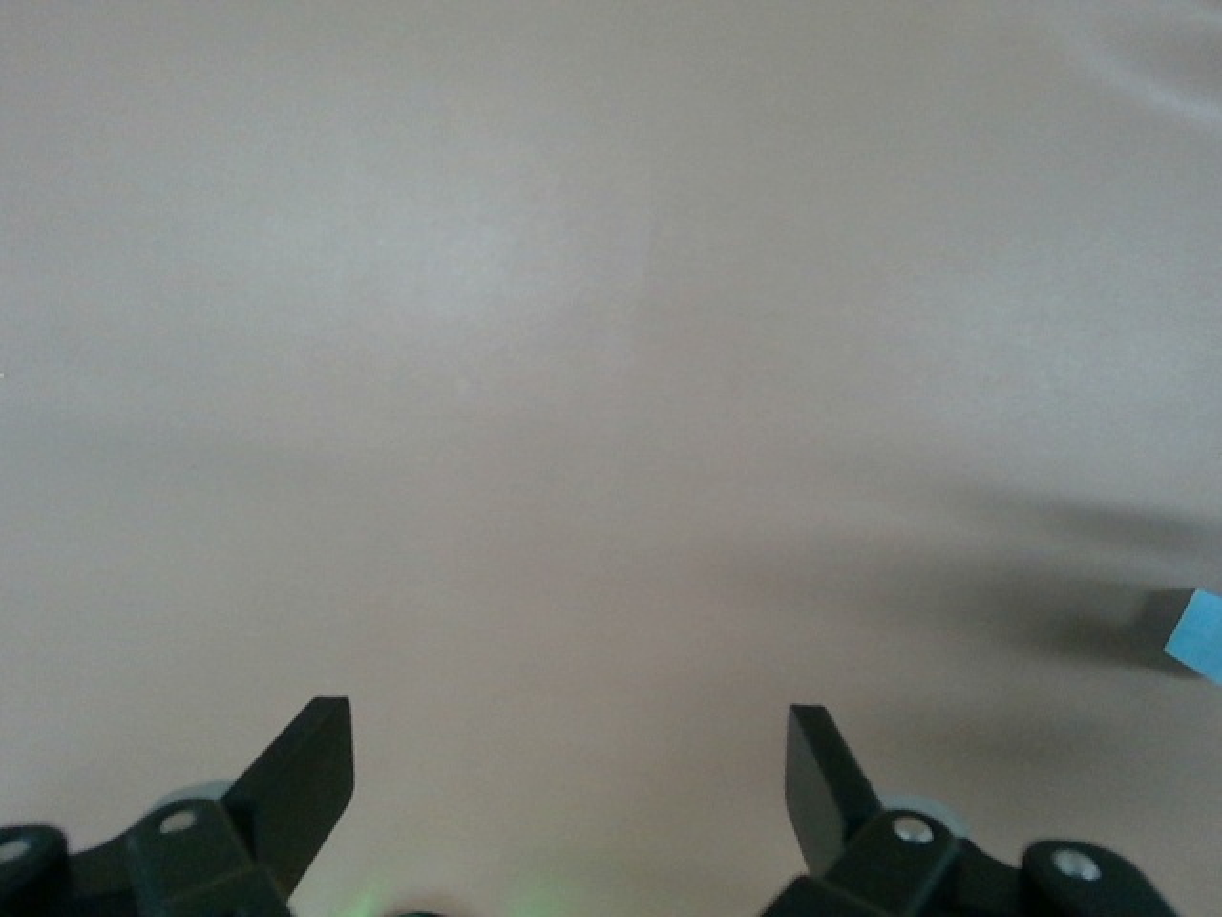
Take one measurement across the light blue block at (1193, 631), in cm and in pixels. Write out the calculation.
Actual size ≈ 6.2 cm
Opposite edges: (1193, 593), (1193, 667)
Size in pixels = 667 - 593 = 74 px
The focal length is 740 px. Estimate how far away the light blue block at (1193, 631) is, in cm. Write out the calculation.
Depth = focal length · actual size / size in pixels = 740 · 6.2 / 74 = 62.0 cm
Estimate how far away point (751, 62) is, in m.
0.58
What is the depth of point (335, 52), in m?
0.61
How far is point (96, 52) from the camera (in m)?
0.63
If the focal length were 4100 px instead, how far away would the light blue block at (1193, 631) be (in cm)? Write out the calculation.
Depth = focal length · actual size / size in pixels = 4100 · 6.2 / 74 = 343.5 cm
